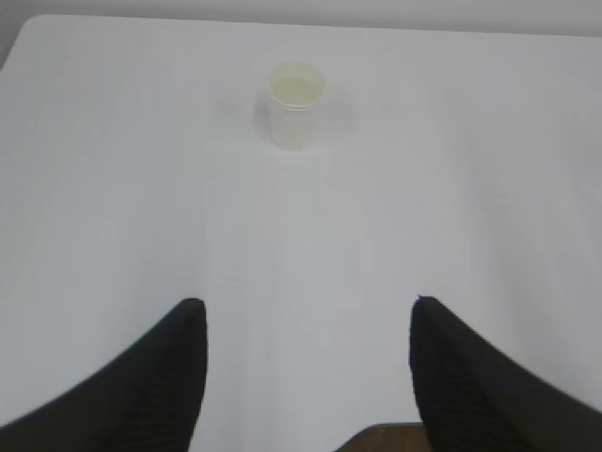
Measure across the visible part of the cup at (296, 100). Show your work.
Real span ≈ 10.3 cm
Edge pixels: (296, 62), (296, 150)
Apparent span = 150 − 62 = 88 px
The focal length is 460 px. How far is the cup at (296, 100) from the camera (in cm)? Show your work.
Distance = focal length × real span / apparent span = 460 × 10.3 / 88 = 53.8 cm
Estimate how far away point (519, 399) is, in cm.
7.3
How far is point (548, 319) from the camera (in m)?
0.47
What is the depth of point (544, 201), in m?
0.56
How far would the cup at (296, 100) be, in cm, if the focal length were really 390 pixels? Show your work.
Distance = focal length × real span / apparent span = 390 × 10.3 / 88 = 45.6 cm
